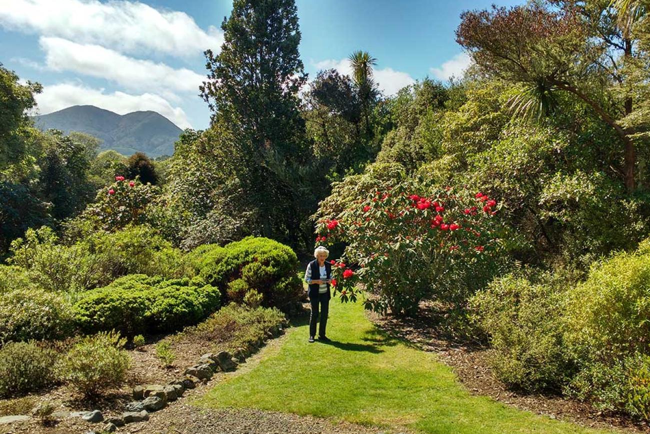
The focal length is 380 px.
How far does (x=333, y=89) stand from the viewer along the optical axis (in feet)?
70.4

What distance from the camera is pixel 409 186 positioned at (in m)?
8.48

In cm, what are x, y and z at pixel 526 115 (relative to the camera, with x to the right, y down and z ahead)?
(523, -264, 977)

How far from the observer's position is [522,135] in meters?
10.1

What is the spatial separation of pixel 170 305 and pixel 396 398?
466 centimetres

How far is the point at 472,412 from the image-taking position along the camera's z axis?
14.3 feet

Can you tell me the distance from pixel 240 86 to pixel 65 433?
55.7ft

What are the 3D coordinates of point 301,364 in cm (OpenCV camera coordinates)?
(-37, 230, 589)

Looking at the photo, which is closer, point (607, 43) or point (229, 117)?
point (607, 43)

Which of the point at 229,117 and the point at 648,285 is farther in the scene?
the point at 229,117

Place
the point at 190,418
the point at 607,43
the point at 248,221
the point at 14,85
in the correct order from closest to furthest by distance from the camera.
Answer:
the point at 190,418 → the point at 607,43 → the point at 248,221 → the point at 14,85

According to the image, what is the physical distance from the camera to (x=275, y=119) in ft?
59.7

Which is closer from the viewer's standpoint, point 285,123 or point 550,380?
point 550,380

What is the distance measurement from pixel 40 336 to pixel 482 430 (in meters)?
6.29

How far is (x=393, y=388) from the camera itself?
5031mm

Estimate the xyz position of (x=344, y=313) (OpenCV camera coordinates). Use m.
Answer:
(0.47, 2.31, 9.00)

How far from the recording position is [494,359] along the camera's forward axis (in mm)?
5238

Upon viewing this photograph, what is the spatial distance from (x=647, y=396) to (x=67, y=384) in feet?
21.7

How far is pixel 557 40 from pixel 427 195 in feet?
15.8

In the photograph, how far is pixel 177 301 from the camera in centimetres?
739

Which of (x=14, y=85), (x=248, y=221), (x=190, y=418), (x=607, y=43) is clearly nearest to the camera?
(x=190, y=418)

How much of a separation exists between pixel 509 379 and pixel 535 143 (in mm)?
6740

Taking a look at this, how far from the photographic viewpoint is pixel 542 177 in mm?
9344
